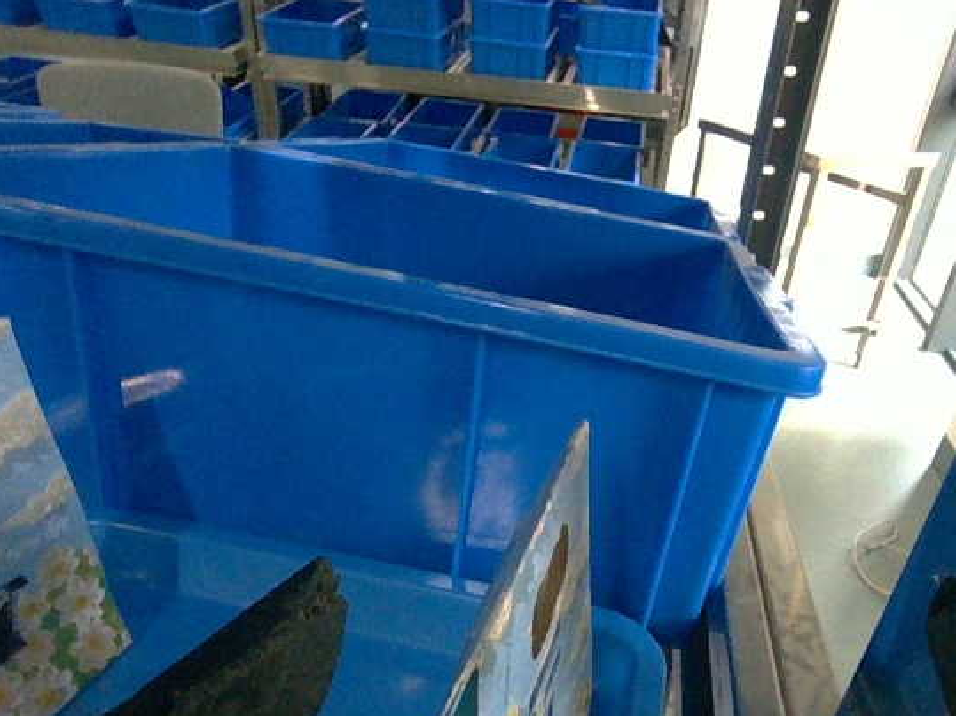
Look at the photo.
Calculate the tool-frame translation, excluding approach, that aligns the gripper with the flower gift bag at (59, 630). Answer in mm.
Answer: 222 mm to the left, 147 mm down
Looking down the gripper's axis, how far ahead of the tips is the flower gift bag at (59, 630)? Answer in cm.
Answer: 12.8 cm
